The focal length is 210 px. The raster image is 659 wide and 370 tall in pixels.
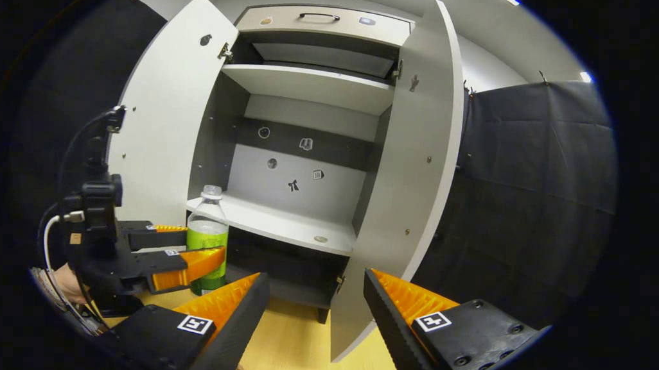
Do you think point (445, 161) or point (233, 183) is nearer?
point (445, 161)

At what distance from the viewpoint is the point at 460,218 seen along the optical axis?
2.917ft

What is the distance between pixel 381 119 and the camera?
2.046 ft

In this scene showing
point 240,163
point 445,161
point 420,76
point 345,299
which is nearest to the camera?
point 445,161

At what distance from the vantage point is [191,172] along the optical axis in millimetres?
462

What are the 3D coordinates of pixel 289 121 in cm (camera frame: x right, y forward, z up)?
(-13.6, 68.0, 25.4)

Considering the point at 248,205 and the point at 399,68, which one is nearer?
the point at 399,68

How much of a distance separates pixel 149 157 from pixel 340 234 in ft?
1.71

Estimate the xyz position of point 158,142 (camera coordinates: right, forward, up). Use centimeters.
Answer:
(-35.2, 30.9, 10.1)

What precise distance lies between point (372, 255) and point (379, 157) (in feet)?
0.97

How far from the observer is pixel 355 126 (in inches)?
26.70

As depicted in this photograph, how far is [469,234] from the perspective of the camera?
81.2cm

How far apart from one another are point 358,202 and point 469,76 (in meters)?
1.31

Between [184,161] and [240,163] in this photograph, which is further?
[240,163]

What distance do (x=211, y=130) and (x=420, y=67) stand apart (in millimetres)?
553

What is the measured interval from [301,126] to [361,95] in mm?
250

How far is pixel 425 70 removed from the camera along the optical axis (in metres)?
0.25

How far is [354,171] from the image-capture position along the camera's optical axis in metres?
0.69

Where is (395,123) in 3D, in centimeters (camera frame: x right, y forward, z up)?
(13.4, 38.2, 13.9)

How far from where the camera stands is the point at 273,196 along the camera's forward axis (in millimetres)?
706

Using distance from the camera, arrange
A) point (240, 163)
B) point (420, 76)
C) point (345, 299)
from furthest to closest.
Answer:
point (240, 163), point (345, 299), point (420, 76)

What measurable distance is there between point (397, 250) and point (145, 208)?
485 mm

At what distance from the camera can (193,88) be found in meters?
0.35
